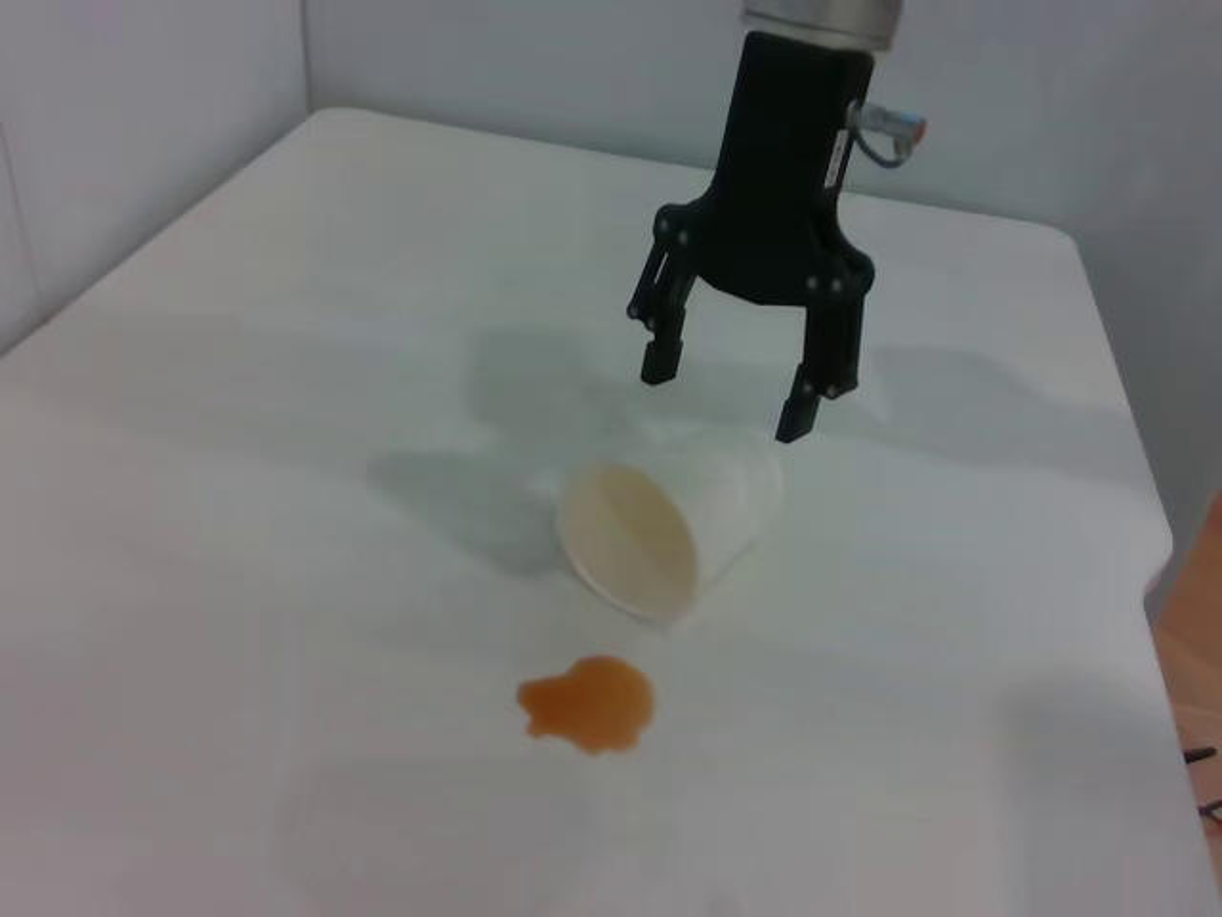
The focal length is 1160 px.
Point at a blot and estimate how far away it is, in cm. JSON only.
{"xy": [596, 705], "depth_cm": 44.9}
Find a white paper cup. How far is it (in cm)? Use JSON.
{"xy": [655, 520], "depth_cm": 50.0}
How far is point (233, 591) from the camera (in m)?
0.479
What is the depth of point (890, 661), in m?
0.489
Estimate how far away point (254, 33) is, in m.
0.847
